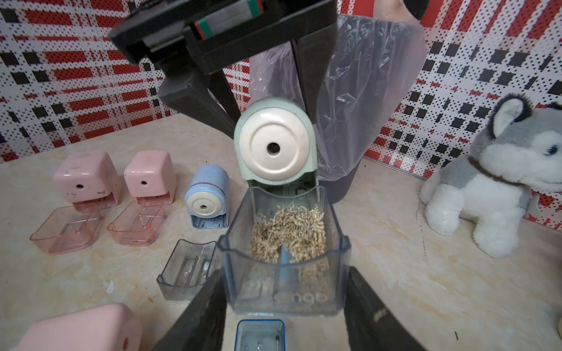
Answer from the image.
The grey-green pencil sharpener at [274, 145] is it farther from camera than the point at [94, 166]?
no
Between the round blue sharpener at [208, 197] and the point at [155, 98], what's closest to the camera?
round blue sharpener at [208, 197]
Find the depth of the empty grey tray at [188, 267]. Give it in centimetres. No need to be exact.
28
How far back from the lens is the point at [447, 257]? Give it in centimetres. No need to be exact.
33
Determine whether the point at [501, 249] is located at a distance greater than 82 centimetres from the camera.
no
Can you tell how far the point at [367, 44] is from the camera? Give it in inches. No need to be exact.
9
